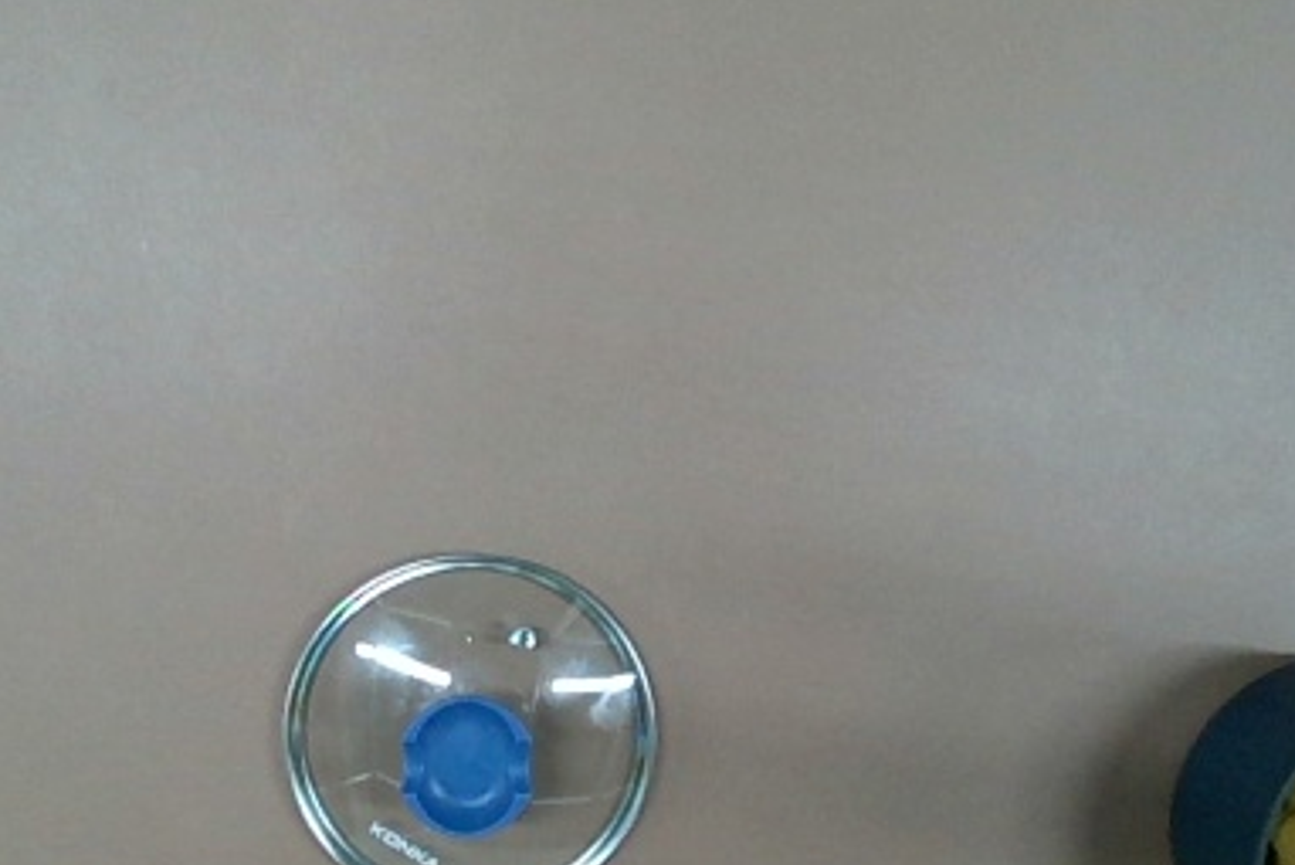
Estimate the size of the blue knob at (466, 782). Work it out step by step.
Actual size ≈ 6.0 cm
Edges: (466, 697), (466, 836)
Size in pixels = 836 - 697 = 139 px
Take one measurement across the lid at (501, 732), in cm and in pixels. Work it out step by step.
Actual size ≈ 17.2 cm
Edges: (286, 732), (655, 732)
Size in pixels = 655 - 286 = 369 px
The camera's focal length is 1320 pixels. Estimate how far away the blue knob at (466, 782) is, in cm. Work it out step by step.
Distance from the camera = focal length · actual size / size in pixels = 1320 · 6.0 / 139 = 57.0 cm
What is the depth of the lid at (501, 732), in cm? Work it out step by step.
Distance from the camera = focal length · actual size / size in pixels = 1320 · 17.2 / 369 = 61.5 cm
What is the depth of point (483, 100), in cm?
58.7
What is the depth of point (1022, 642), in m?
0.623
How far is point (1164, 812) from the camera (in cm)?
63.5
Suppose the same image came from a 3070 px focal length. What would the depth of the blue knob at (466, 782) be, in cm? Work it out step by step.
Distance from the camera = focal length · actual size / size in pixels = 3070 · 6.0 / 139 = 132.5 cm
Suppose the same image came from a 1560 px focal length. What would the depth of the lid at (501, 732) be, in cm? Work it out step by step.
Distance from the camera = focal length · actual size / size in pixels = 1560 · 17.2 / 369 = 72.7 cm
